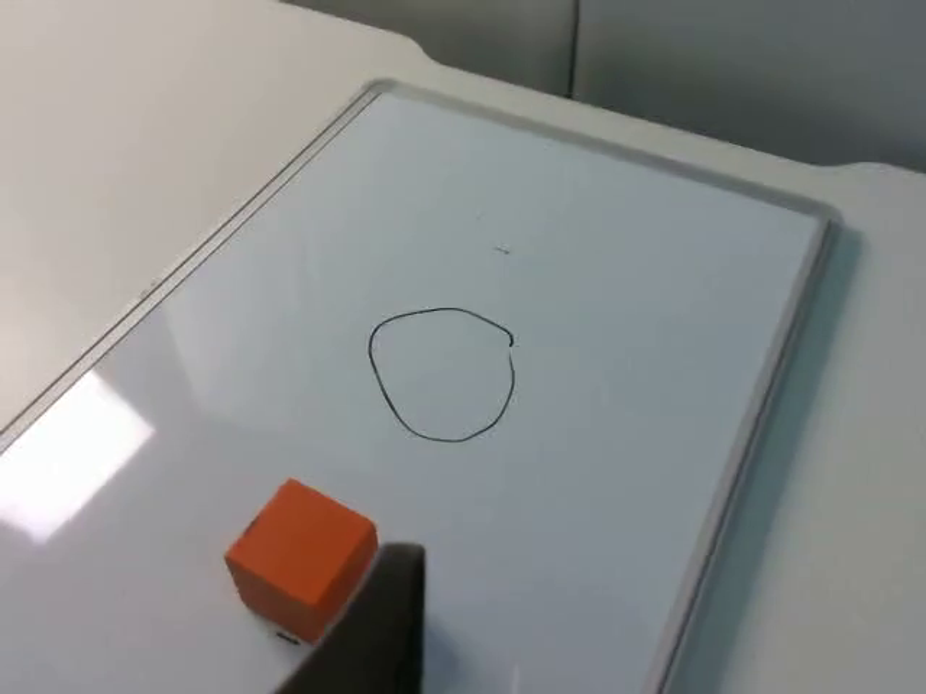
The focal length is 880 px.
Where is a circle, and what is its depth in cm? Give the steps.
Position in the image: (440, 373)
Endpoints: (376, 378), (515, 371)
Size in the image = √((515 - 376)² + (378 - 371)²) = 139 px
True size ≈ 8.4 cm
Distance = focal length · true size / size in the image = 880 · 8.4 / 139 = 53.2 cm
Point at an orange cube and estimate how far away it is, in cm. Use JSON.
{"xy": [300, 551], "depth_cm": 39.3}
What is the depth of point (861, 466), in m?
0.49
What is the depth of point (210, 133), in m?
0.71
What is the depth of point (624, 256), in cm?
59.8
